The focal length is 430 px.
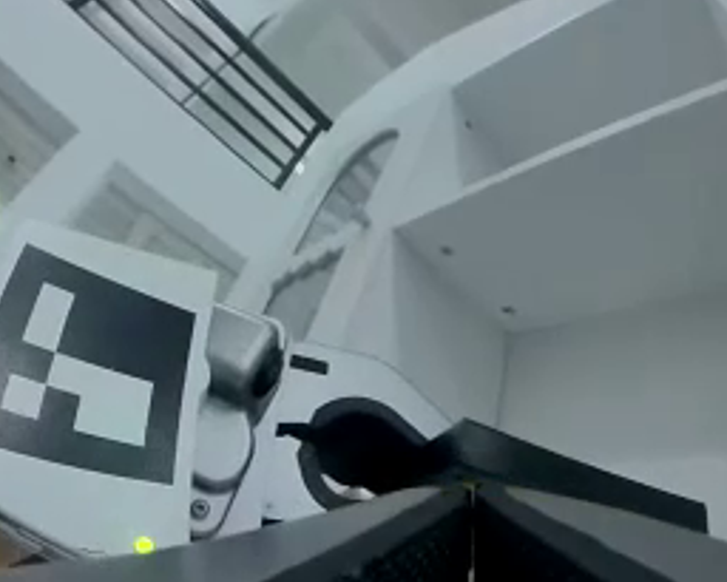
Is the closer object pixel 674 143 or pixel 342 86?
pixel 674 143

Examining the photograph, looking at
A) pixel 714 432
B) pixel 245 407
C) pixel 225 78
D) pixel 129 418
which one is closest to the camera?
pixel 129 418

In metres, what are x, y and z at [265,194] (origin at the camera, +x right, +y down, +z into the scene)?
(-0.554, -0.530, 2.401)

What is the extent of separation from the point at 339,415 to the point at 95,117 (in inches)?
90.31

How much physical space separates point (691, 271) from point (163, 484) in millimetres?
474

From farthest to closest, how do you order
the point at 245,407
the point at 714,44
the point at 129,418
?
the point at 714,44 > the point at 245,407 > the point at 129,418

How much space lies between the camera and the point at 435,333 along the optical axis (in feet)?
1.576

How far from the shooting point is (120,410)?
10.9cm

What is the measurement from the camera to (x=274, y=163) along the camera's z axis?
274.2 cm

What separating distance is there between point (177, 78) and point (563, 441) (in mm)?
2828

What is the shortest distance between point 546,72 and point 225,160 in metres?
2.051

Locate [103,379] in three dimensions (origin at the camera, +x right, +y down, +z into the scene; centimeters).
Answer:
(-6.9, 2.3, 11.0)

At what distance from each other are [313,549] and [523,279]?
44.2 cm

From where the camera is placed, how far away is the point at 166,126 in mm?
2111

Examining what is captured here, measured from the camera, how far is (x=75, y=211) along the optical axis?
176.7 centimetres

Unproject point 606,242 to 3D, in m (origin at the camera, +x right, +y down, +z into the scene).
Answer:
(0.240, -0.048, 0.380)

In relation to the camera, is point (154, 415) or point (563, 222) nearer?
point (154, 415)

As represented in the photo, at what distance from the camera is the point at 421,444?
7.01 inches

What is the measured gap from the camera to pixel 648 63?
46.6 centimetres

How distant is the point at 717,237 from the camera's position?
31.9 centimetres

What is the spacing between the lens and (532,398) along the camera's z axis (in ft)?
1.614

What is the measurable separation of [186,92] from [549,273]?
2825 mm

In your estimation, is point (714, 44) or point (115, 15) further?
point (115, 15)
